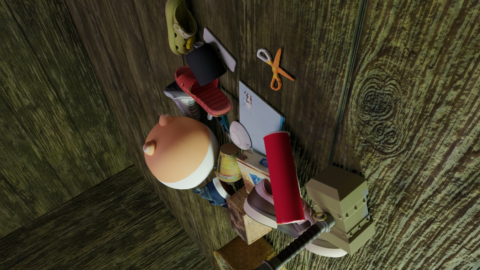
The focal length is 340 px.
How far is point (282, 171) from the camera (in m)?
0.814
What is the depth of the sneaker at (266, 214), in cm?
90.0
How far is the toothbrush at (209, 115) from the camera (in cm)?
113.3
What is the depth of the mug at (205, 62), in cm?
98.1
